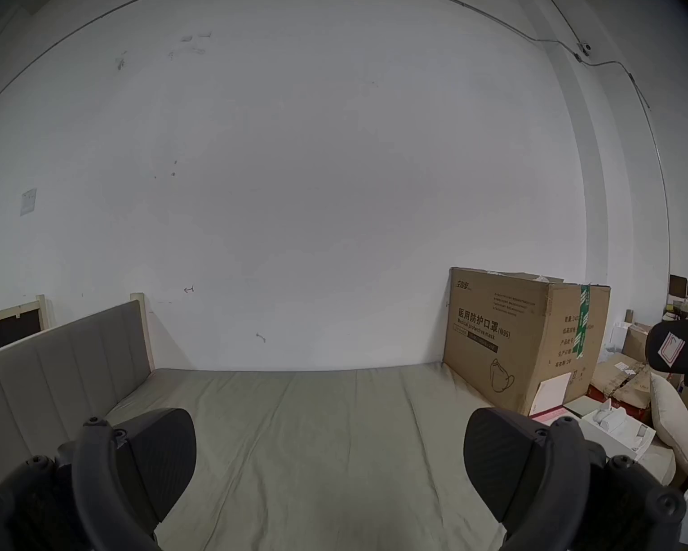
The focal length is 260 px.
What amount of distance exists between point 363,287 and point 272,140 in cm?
79.1

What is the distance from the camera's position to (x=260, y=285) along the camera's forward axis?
107.6 cm

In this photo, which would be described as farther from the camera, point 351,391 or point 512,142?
point 512,142

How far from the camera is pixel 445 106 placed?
1.149 meters

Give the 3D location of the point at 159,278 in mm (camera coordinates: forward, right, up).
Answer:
(983, -852, 1)

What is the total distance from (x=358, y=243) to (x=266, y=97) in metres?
0.838

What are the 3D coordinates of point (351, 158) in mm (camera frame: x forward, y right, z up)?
(1099, 40, 538)

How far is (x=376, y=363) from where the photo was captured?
1202 mm

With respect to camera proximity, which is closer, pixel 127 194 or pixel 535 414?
pixel 535 414

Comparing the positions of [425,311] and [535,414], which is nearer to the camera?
[535,414]

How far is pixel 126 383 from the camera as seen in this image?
2.377 ft

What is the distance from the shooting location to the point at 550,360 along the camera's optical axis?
66.1cm

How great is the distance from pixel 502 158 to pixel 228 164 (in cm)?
146.9

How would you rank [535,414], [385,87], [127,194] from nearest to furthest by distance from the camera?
[535,414], [127,194], [385,87]

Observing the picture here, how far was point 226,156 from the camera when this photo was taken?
3.272ft

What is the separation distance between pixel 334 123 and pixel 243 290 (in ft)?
2.870

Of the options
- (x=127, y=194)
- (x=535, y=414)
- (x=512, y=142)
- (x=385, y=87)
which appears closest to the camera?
(x=535, y=414)

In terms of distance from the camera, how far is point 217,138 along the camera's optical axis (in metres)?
0.979

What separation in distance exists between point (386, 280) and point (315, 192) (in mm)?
511

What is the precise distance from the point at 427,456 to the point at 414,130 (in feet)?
4.463

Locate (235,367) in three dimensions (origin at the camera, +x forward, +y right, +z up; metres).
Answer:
(1.081, -0.509, -0.429)

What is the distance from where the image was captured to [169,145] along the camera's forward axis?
934 millimetres

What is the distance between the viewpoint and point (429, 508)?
15.29 inches
